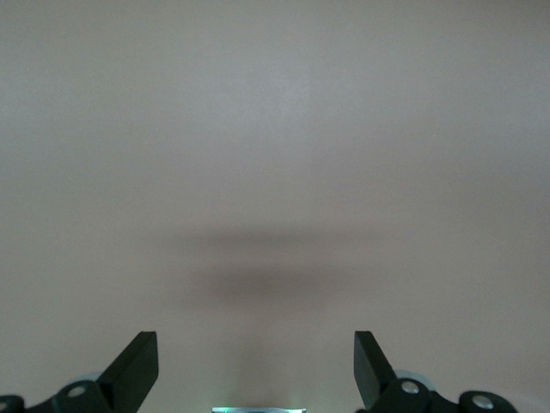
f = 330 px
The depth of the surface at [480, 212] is 23.9in.
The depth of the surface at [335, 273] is 24.8in.
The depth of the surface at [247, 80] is 22.4in.
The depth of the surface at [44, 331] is 25.7in.
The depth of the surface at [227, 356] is 26.0in.
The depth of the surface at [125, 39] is 21.9in.
